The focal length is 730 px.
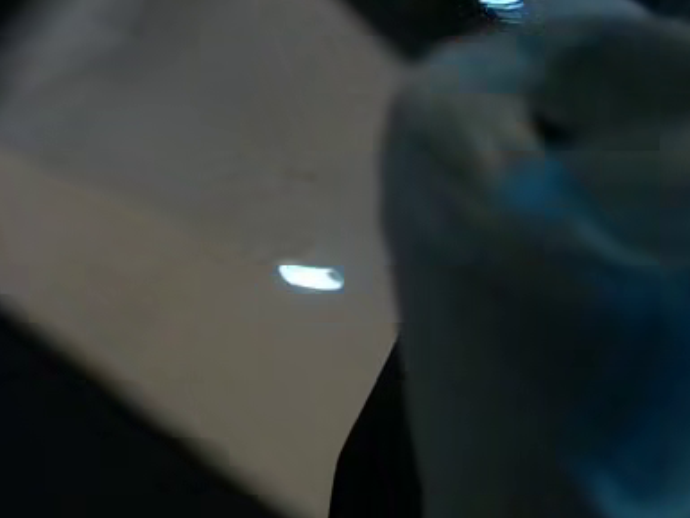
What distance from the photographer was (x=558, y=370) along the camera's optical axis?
0.268 ft

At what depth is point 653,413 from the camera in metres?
0.08

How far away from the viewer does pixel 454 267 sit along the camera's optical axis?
87mm

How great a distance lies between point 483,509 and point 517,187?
4.4cm

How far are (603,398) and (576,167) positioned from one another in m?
0.03

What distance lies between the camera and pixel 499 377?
0.289 feet

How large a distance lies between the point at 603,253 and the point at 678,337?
1.3 centimetres

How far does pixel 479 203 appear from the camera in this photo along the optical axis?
0.270ft

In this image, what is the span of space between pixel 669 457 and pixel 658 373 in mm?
13

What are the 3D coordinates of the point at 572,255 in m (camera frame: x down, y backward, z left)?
(0.000, -0.075, -0.024)

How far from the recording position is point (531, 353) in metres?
0.08

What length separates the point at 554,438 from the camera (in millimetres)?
85

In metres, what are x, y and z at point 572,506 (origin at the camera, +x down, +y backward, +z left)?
(0.031, -0.088, -0.028)

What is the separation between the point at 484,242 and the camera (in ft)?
0.27

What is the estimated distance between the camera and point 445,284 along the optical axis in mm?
89

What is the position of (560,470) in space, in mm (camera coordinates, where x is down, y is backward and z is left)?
(26, -86, -26)
